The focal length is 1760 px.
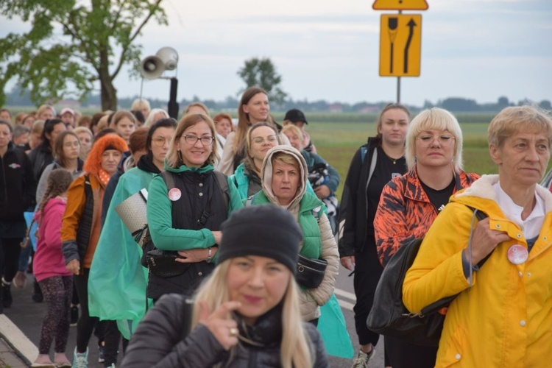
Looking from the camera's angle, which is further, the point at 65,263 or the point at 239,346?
the point at 65,263

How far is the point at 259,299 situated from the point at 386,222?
482 cm

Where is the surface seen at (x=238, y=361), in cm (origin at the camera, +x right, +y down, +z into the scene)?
(-12, 54, 537)

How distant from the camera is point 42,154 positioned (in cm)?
2209

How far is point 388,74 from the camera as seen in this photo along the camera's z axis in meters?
21.5

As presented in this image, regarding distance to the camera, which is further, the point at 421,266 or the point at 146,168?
the point at 146,168

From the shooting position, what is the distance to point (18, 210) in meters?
20.0

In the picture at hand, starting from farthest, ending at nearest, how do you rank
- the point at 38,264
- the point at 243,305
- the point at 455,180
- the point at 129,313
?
1. the point at 38,264
2. the point at 129,313
3. the point at 455,180
4. the point at 243,305

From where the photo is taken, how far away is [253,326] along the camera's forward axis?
5.37 metres

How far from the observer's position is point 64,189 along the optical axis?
16.3 metres

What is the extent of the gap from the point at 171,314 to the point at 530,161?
2467 millimetres

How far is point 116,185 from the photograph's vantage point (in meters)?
13.6

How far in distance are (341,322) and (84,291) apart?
291 cm

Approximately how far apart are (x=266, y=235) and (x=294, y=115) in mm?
19363

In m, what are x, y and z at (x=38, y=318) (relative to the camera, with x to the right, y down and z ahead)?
(-2.49, 1.41, 18.50)

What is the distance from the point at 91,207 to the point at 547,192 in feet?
24.7

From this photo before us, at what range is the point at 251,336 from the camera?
17.6ft

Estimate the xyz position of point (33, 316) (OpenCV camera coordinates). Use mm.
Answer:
(-2562, 1403, 18641)

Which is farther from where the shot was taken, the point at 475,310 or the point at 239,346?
the point at 475,310

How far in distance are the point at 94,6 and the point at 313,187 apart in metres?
52.0

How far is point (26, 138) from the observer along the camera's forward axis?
92.2ft

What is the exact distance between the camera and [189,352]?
5.13 meters

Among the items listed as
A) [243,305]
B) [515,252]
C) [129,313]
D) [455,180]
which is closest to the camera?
[243,305]
